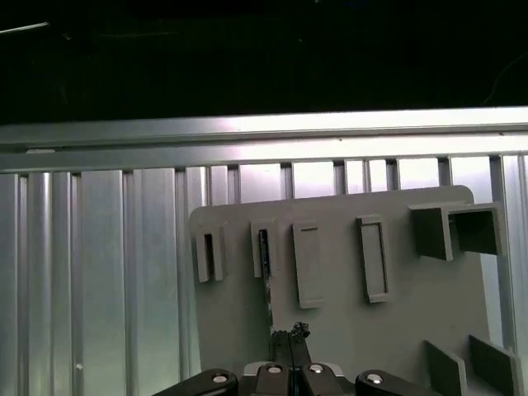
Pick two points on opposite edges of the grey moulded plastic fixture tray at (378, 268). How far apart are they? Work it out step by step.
Physical size ≈ 20.7 cm
Edges: (197, 313), (483, 291)
Size in the image = sqrt((483 - 197)^2 + (313 - 291)^2) = 287 px
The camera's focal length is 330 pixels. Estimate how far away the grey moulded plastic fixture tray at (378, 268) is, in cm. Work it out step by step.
Distance from the camera = focal length * physical size / size in the image = 330 * 20.7 / 287 = 23.8 cm
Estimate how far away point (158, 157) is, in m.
0.243
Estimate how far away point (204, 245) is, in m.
0.212
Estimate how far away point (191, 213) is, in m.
0.237
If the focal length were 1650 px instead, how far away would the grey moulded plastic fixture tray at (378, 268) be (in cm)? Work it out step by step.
Distance from the camera = focal length * physical size / size in the image = 1650 * 20.7 / 287 = 119.0 cm
